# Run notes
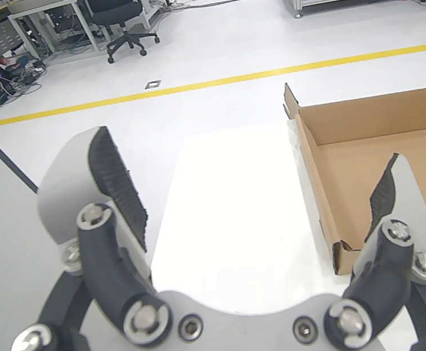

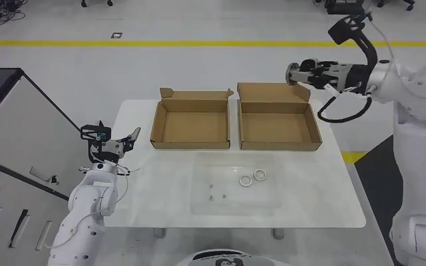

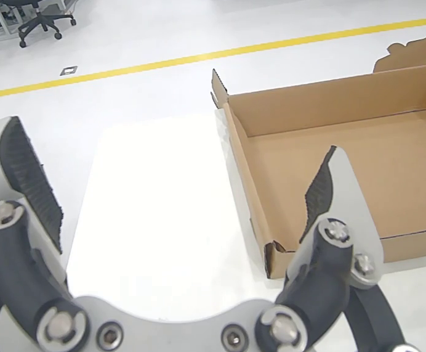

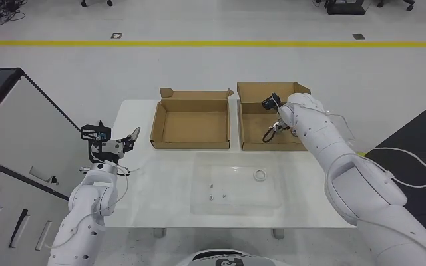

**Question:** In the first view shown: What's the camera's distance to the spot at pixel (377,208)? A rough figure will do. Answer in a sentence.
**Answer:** The picture puts the spot at pixel (377,208) at a depth of 0.1 metres.

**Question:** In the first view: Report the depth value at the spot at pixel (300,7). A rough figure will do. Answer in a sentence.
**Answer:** The picture puts the spot at pixel (300,7) at a depth of 2.6 metres.

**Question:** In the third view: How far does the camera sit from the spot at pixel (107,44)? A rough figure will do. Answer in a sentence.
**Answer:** The spot at pixel (107,44) has a depth from the camera of 2.4 metres.

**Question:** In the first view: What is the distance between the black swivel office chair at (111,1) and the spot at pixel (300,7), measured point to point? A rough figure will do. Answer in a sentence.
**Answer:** Between the black swivel office chair at (111,1) and the spot at pixel (300,7), the distance is 2.1 metres.

